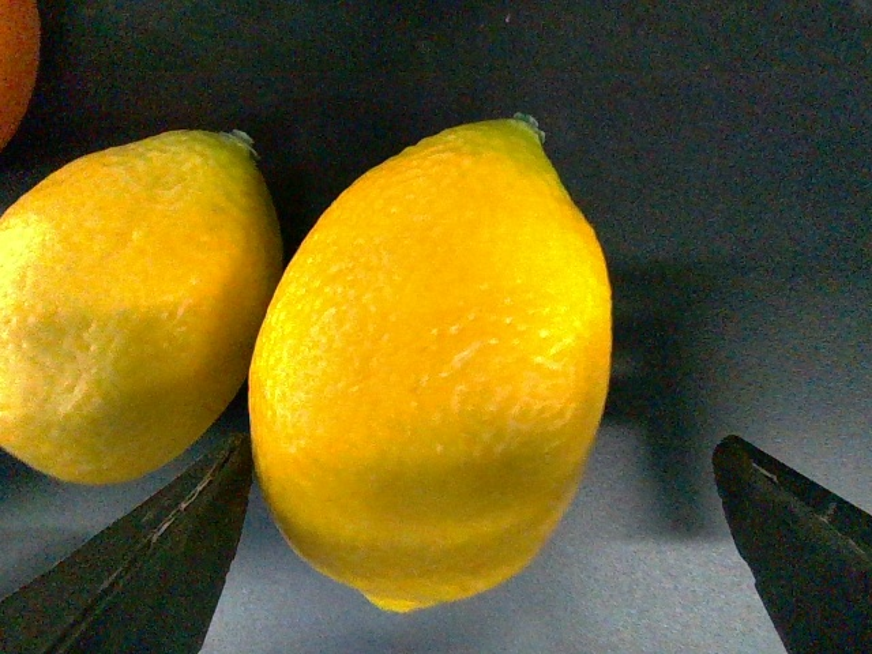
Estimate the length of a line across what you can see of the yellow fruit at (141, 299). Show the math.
True size ≈ 6.5 cm
Edge pixels: (141, 141), (141, 476)
Size in the image = 476 − 141 = 335 px
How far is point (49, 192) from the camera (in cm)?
9.6
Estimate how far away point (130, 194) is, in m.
0.096
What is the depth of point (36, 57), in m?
0.137
